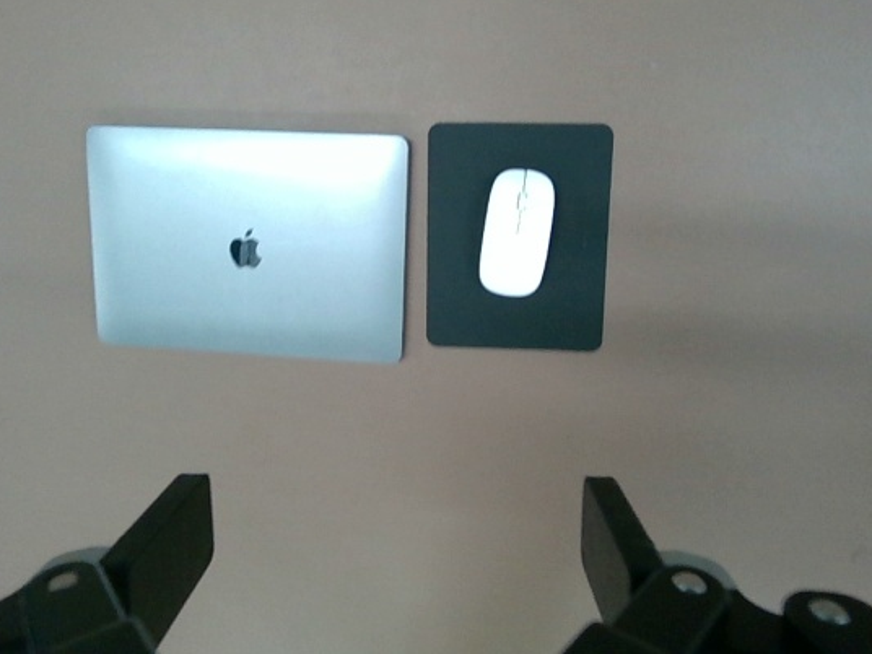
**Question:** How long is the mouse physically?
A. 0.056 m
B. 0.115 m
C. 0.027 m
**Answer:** B. 0.115 m

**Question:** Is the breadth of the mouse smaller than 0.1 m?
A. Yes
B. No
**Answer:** A. Yes

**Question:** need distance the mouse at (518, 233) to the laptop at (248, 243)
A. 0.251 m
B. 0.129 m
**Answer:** A. 0.251 m

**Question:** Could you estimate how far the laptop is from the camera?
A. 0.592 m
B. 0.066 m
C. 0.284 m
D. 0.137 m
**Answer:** A. 0.592 m

